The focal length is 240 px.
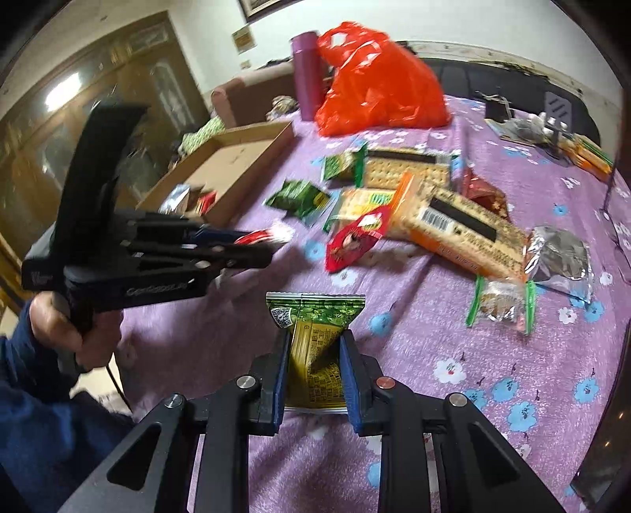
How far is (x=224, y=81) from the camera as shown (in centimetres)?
212.6

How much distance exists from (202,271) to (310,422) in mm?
104

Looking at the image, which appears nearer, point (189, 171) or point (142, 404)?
point (142, 404)

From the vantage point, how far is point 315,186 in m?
0.243

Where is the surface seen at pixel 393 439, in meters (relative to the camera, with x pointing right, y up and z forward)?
(0.022, -0.045, 0.051)

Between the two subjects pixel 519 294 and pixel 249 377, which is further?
pixel 519 294

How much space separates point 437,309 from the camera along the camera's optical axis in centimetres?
14.9

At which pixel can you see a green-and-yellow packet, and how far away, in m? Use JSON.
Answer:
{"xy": [316, 328], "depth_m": 0.116}

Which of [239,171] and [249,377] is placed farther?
[239,171]

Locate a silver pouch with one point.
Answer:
[560,253]

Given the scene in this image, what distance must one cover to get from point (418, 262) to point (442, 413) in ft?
0.440

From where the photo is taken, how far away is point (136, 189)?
2.358 metres

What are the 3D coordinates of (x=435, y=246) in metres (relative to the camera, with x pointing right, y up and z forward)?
(0.088, 0.018, 0.157)

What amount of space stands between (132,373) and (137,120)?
0.204 m

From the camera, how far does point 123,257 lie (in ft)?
0.324

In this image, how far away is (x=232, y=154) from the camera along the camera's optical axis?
0.426 m

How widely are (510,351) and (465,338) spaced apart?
0.036 m

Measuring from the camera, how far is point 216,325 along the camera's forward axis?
0.595 feet

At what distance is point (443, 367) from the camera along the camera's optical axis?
12.4 cm
